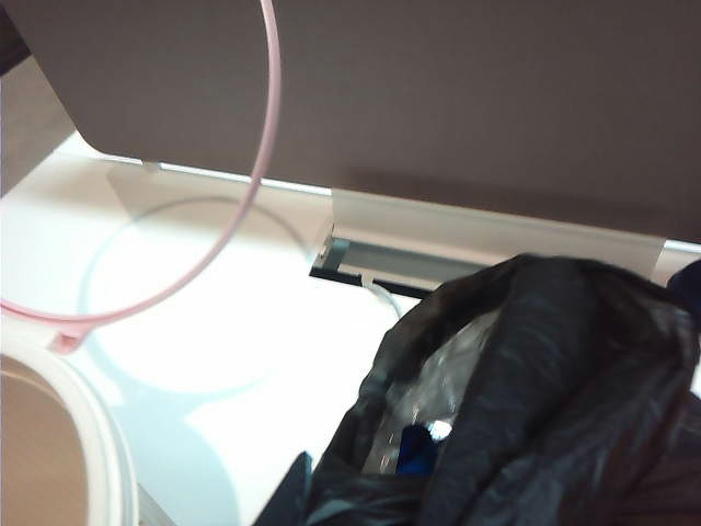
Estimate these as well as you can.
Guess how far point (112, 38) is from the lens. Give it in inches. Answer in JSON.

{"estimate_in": 23.2}

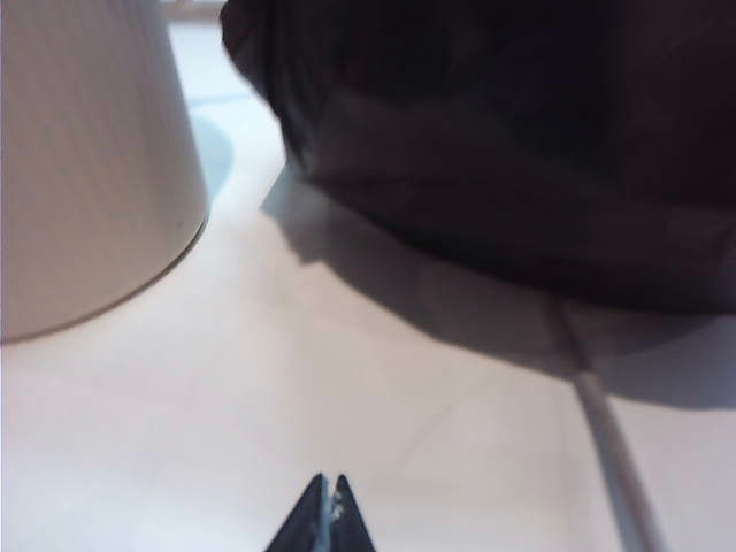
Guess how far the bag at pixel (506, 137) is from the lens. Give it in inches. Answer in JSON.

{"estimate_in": 6.3}

